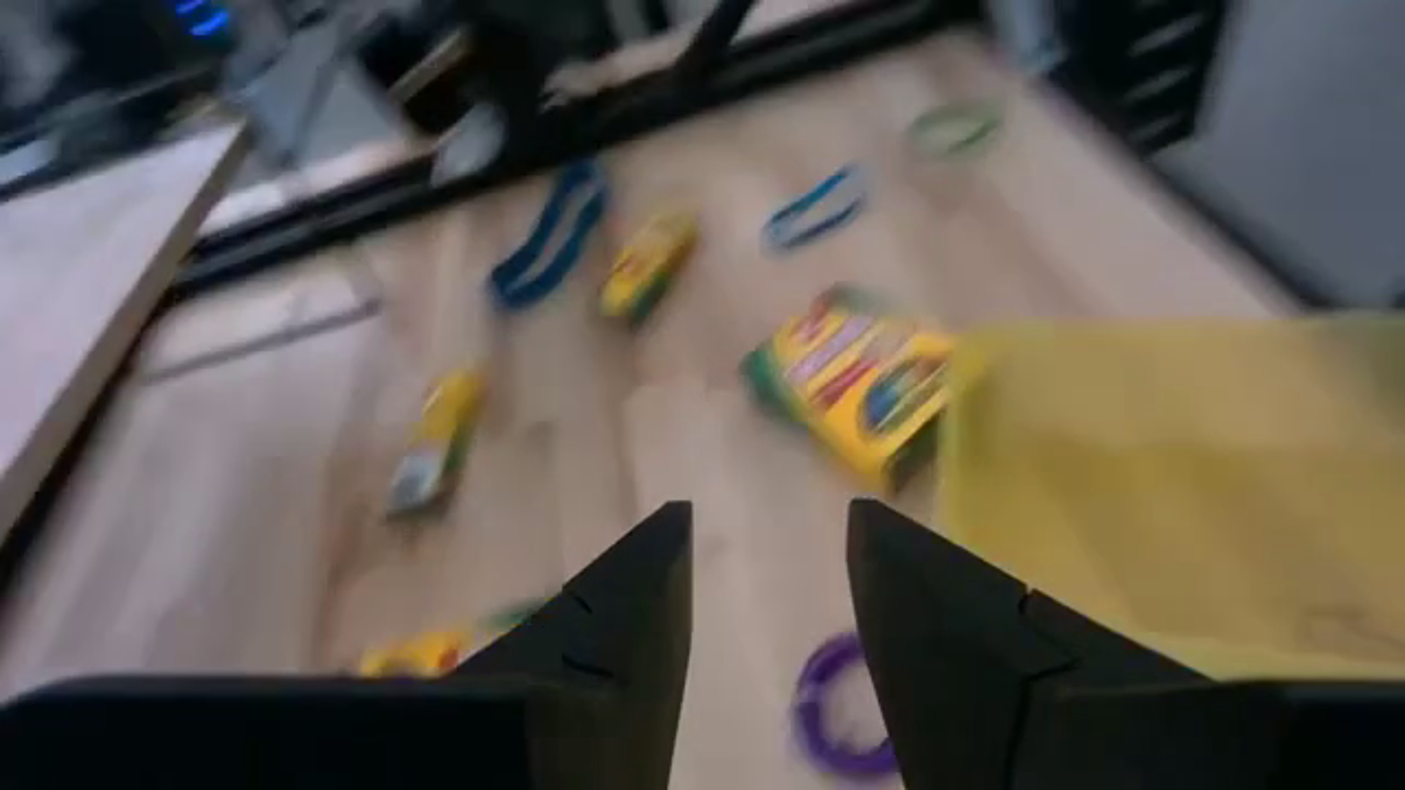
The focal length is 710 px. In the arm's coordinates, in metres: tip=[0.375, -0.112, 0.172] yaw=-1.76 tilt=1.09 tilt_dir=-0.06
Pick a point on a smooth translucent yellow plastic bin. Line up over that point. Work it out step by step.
Smooth translucent yellow plastic bin: pixel (1173, 457)
Spot straight below the gripper: below the picture
Error right in the picture ≈ 0.144 m
Error up in the picture ≈ 0.121 m
Picture right, in the arm's axes = (cos(yaw), sin(yaw)) = (cos(-1.76), sin(-1.76)) = (-0.188, -0.982)
Picture up, in the arm's axes = (-sin(yaw), cos(yaw)) = (0.982, -0.188)
Move = error right × picture right + error up × picture up = 0.144 × (-0.188, -0.982) + 0.121 × (0.982, -0.188) = (0.092, -0.164) m
New position = tip + move = (0.375, -0.112) + (0.092, -0.164) = (0.467, -0.276) m
Length of the move = √(0.092² + (-0.164)²) = 0.188 m
Lined up before the move (within 0.02 m)? 0.188 ≥ 0.02, so no
